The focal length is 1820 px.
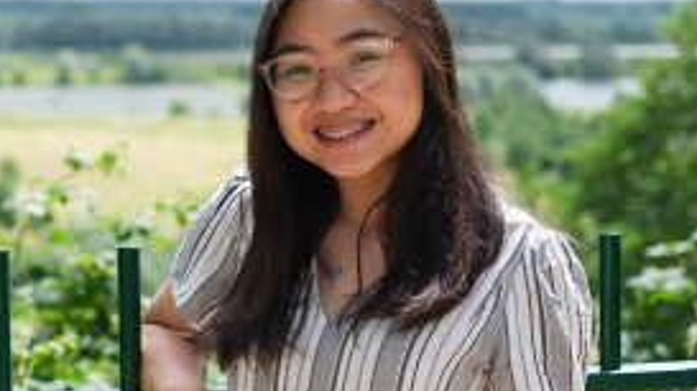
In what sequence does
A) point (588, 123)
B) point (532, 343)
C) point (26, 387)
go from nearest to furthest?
1. point (532, 343)
2. point (26, 387)
3. point (588, 123)

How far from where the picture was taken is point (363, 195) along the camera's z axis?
2157 millimetres

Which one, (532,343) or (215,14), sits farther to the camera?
(215,14)

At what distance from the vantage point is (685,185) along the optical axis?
19151 millimetres

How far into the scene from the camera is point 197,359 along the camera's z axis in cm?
228

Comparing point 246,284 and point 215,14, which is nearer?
point 246,284

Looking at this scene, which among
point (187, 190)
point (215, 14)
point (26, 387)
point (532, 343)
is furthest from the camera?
point (215, 14)

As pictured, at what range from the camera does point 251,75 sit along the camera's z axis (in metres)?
2.10

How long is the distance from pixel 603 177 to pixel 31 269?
49.1ft

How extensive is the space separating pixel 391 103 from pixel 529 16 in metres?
26.5

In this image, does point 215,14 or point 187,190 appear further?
point 215,14

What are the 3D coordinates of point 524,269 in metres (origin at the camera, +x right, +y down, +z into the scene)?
(0.19, 0.08, 2.00)

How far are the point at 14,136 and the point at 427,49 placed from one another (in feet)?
99.7

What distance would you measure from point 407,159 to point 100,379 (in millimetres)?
2168

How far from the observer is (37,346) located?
178 inches

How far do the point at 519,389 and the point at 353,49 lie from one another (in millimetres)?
413

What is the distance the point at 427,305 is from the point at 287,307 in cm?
19

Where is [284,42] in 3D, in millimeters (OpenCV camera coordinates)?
(-72, -173, 2058)

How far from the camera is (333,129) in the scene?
2.05 meters

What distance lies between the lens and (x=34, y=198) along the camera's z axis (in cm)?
509

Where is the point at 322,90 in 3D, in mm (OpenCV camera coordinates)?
(-29, -117, 2038)

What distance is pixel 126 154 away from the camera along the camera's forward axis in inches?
217

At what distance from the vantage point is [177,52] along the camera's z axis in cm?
3368
